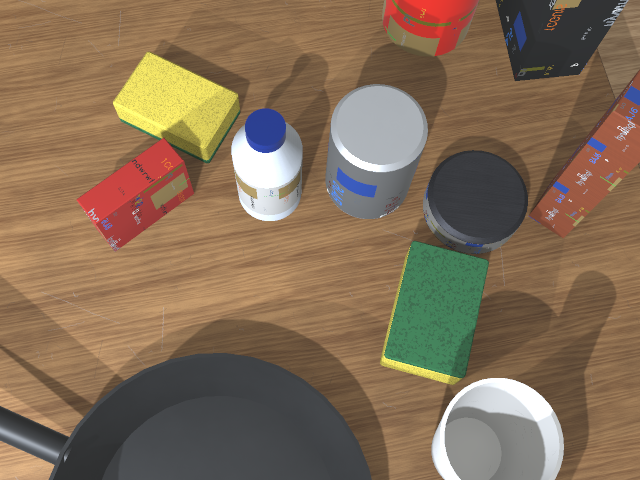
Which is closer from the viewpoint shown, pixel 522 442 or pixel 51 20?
pixel 522 442

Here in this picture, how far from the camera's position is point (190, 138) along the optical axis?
67.5cm

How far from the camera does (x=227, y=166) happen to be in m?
0.705

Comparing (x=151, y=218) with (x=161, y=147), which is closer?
(x=161, y=147)

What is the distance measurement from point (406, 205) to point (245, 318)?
17.2 cm

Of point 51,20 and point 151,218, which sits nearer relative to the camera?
point 151,218

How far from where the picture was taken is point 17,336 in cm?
65.0

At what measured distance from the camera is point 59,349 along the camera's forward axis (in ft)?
2.127

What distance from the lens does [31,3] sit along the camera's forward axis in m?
0.752

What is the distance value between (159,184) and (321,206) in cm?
14.4

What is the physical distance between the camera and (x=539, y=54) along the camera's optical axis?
2.296ft

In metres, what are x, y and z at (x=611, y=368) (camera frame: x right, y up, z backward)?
(0.241, -0.106, -0.658)

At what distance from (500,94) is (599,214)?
0.465 feet

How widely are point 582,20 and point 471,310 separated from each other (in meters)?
0.257

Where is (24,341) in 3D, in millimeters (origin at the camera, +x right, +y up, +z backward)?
(-241, -83, -649)

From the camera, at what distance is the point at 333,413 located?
596 mm

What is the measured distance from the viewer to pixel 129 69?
73.3cm

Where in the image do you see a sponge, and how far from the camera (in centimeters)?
(177, 107), 68.4 centimeters
